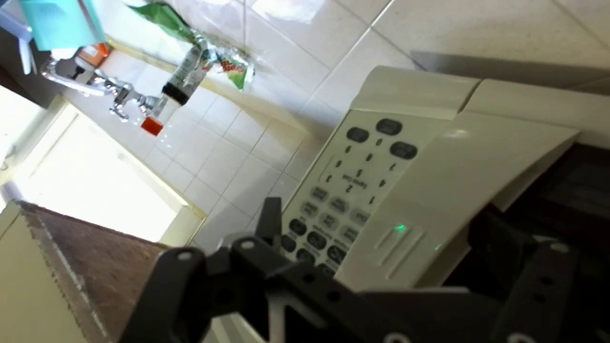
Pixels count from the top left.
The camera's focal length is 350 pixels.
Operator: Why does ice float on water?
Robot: Ice floats because it is less dense than liquid water.
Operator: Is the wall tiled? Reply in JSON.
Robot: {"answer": "yes"}
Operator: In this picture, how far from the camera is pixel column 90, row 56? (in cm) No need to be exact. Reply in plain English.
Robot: Depth: 127 cm.
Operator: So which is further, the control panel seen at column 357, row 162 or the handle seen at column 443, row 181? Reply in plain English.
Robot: I'd go with the control panel.
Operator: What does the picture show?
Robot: A tilted view of a white microwave with a keypad in front of a tiled wall, with a tap and some packaging behind it and dark gripper parts at the bottom.
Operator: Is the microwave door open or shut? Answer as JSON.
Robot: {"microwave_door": "open"}
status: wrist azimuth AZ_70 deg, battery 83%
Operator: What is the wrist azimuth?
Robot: AZ_70 deg
